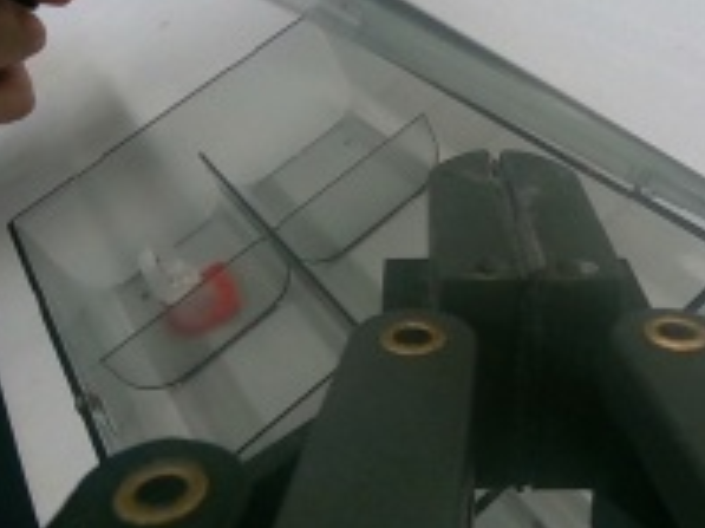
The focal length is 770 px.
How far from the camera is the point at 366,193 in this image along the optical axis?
0.239 metres

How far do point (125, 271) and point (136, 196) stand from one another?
0.096 ft

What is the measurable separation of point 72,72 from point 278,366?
26.2 centimetres

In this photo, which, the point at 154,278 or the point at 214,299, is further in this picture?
the point at 154,278

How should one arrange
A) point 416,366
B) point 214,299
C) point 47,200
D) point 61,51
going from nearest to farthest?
point 416,366 < point 214,299 < point 47,200 < point 61,51

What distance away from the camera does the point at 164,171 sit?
269mm

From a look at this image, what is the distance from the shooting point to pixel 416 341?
0.250 ft

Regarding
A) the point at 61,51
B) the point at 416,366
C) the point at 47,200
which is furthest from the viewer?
the point at 61,51

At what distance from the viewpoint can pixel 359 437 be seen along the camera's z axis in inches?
2.42

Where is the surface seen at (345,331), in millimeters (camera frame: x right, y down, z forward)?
(-1, 19, 224)

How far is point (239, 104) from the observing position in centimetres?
26.8

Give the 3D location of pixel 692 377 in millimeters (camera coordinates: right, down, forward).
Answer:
(30, 10, 65)

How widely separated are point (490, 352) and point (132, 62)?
35.8 centimetres

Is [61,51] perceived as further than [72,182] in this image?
Yes

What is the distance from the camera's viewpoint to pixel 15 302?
30.6cm

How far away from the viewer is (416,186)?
0.248 metres

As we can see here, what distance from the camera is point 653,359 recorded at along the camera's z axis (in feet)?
0.223

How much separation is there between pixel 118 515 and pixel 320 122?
9.56 inches

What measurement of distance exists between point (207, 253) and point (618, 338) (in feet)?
0.708

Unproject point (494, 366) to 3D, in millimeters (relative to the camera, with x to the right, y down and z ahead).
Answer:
(15, 11, 83)

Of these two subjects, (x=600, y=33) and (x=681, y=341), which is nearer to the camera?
(x=681, y=341)

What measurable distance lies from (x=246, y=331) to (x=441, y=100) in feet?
0.300

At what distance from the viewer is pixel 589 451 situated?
0.268 ft
